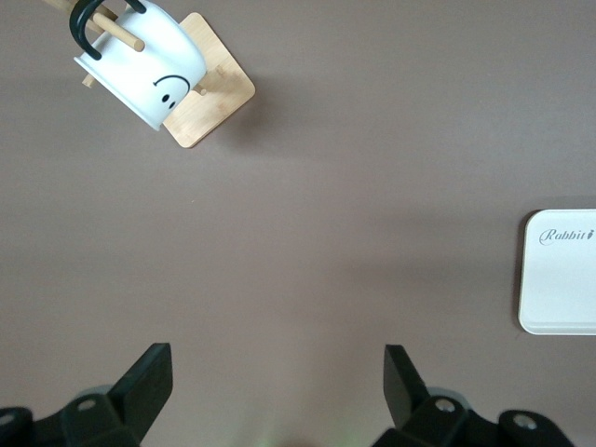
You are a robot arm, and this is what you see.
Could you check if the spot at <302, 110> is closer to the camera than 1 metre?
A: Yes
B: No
A: Yes
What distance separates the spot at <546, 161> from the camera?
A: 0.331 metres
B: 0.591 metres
B: 0.591 metres
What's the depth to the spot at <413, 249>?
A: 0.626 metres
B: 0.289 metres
A: 0.626 metres
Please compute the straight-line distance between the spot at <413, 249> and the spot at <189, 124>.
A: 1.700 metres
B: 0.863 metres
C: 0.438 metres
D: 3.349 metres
C: 0.438 metres
